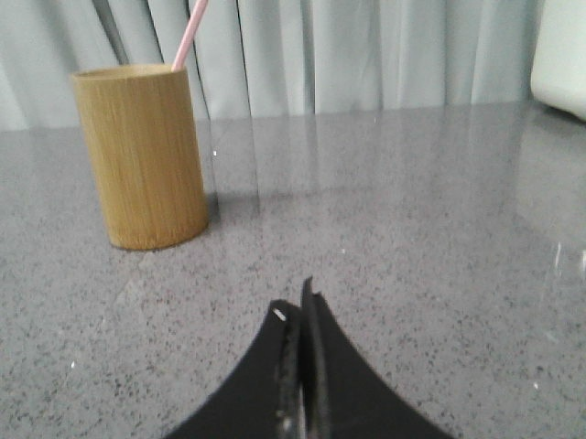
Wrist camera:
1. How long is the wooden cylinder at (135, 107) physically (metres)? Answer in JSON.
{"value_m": 0.148}
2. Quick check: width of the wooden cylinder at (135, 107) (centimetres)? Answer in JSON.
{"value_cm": 7.6}
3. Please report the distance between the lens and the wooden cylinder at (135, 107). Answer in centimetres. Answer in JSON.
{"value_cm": 30.5}
